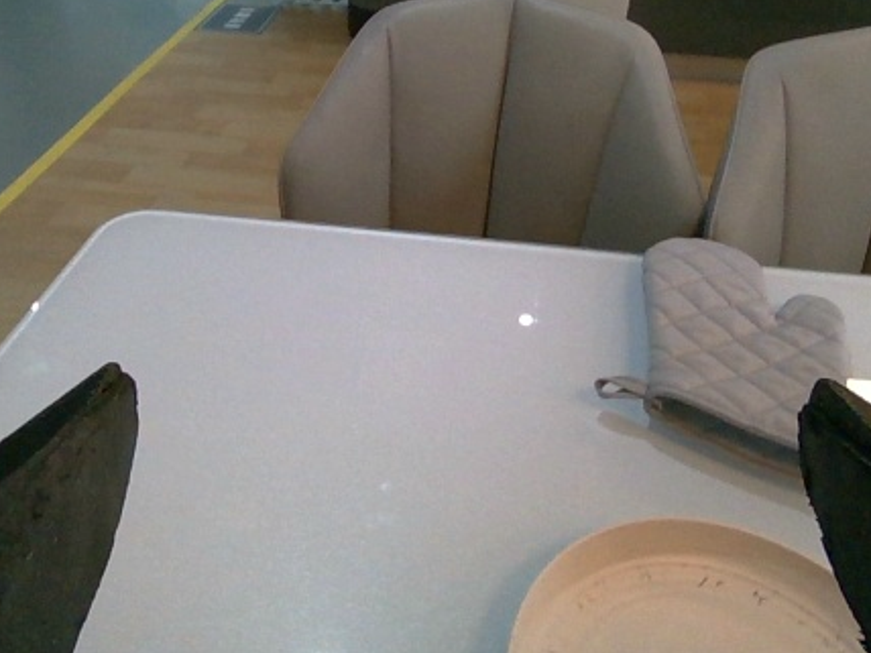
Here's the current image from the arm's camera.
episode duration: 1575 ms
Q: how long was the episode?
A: 1575 ms
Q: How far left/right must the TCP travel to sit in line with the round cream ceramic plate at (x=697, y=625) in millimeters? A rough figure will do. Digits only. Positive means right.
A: 156
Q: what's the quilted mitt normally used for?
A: It protects your hand when handling hot cookware.
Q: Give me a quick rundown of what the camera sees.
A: A glossy white table holds a quilted grey oven mitt on the right and part of a round, peach-coloured dish at the bottom. Two beige padded chairs sit behind the table on a wood-look floor, with a yellow line at the upper left. Dark gripper fingers show at the left and right edges.
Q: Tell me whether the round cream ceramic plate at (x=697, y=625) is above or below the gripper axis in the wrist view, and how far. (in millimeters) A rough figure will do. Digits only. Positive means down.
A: 332
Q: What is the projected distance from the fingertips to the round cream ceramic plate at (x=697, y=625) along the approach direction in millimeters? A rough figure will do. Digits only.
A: 191
